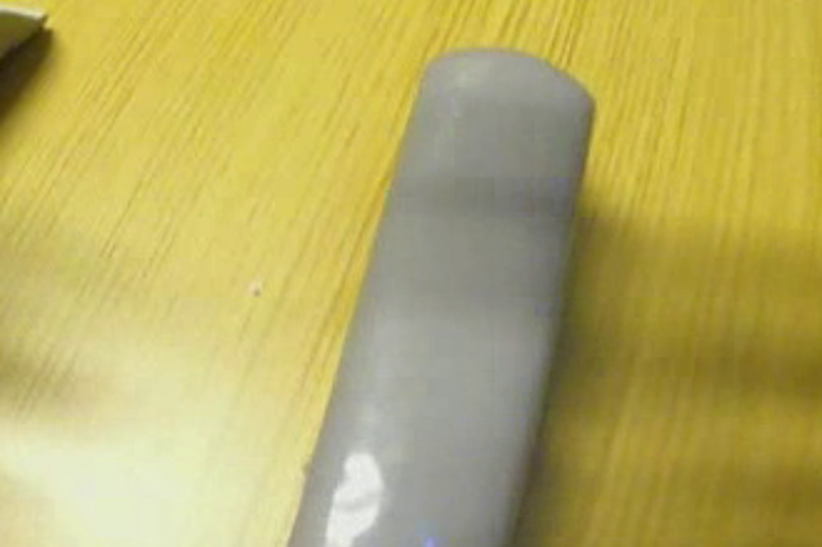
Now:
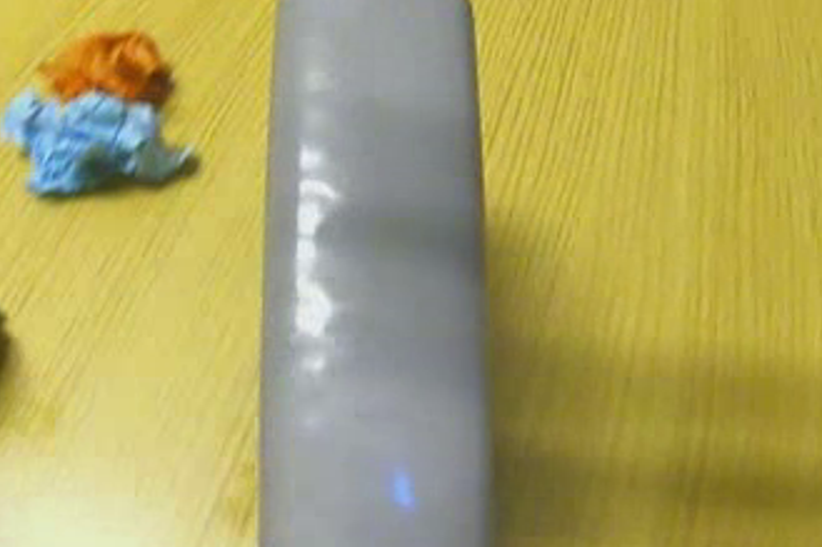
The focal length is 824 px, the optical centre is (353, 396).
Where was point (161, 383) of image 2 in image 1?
[359, 21]
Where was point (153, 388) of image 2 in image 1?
[352, 25]
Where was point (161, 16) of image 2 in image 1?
out of view
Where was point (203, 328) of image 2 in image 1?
out of view
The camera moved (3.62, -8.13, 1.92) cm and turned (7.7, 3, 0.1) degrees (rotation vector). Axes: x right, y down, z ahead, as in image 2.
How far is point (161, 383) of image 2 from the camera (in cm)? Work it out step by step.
In image 1: (359, 21)
Lens distortion: too large to triangulate
Estimated depth ≈ 19.2 cm
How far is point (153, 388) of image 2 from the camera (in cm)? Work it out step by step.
In image 1: (352, 25)
Lens distortion: too large to triangulate
Estimated depth ≈ 19.2 cm
